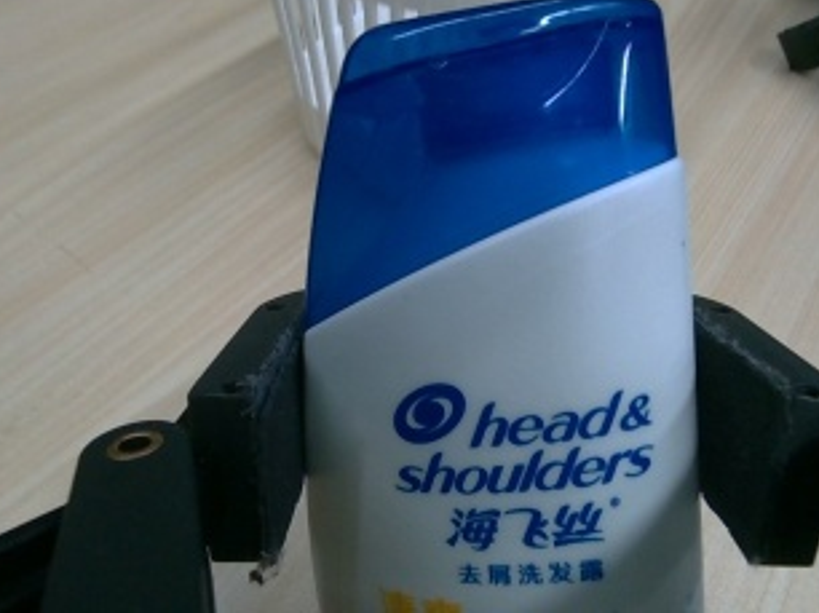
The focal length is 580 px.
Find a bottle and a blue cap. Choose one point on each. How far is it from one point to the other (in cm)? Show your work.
Bottle: pixel (499, 352), depth ≈ 7.1 cm
Blue cap: pixel (504, 100), depth ≈ 7.0 cm
Gap across the image ≈ 3.0 cm
Depth gap = 7.1 - 7.0 = 0.1 cm
Total distance = √(gap across the image² + depth gap²) = √(3.0² + 0.1²) = 3.0 cm
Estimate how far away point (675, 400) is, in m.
0.077
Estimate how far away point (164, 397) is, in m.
0.183
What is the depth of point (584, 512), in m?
0.073
